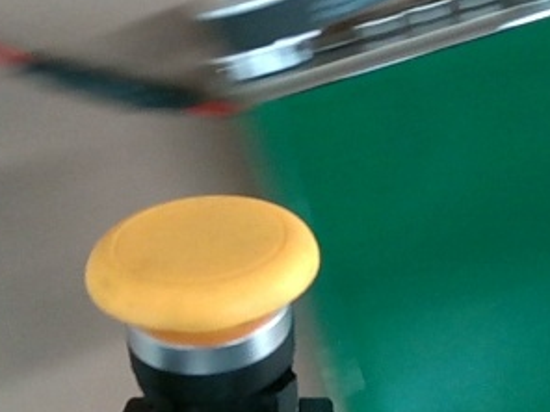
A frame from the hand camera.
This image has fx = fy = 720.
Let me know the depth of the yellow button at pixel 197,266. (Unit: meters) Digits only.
0.111
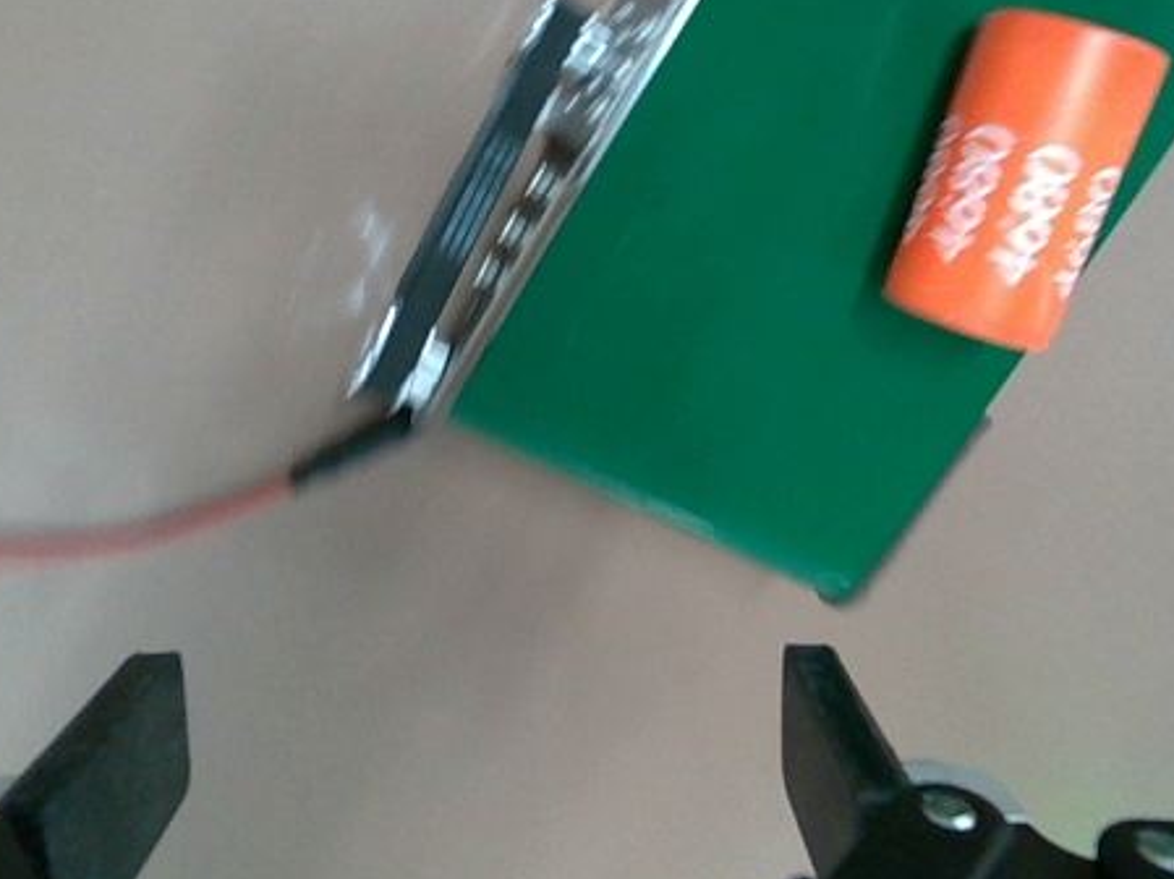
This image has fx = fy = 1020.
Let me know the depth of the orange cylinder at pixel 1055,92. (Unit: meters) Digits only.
0.255
